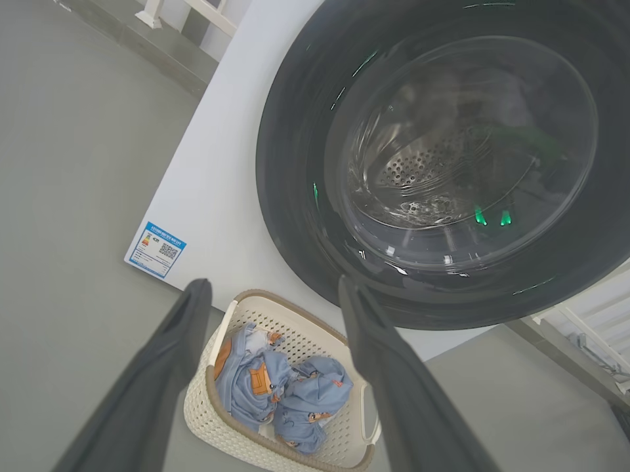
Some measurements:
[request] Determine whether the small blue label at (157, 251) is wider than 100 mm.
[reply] No.
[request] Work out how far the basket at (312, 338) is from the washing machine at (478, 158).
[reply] They're about 39.1 cm apart.
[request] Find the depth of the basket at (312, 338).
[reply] Somewhere near 58.4 cm.
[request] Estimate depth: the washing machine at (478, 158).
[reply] Maybe 41.4 cm.
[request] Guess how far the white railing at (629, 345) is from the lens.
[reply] Depth: 138.5 cm.
